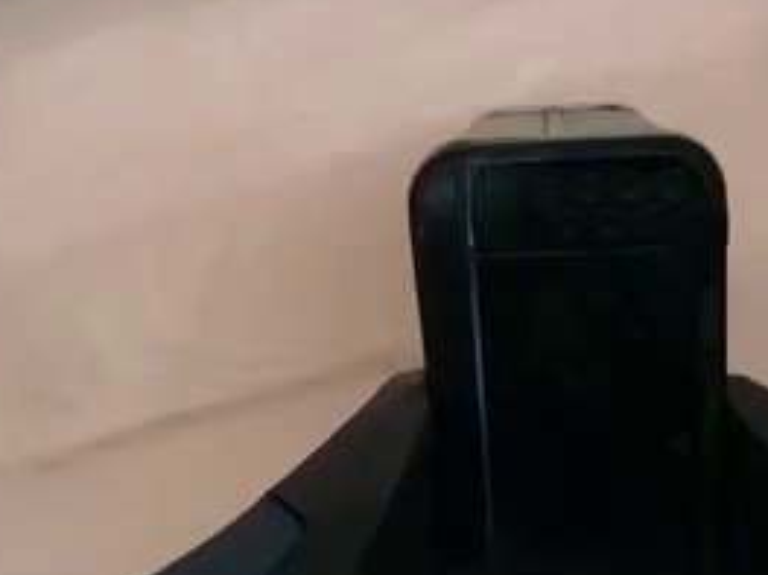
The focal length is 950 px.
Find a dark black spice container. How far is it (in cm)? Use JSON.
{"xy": [576, 404], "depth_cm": 9.5}
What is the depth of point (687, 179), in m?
0.093
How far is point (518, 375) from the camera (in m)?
0.095
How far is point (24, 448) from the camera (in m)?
0.229
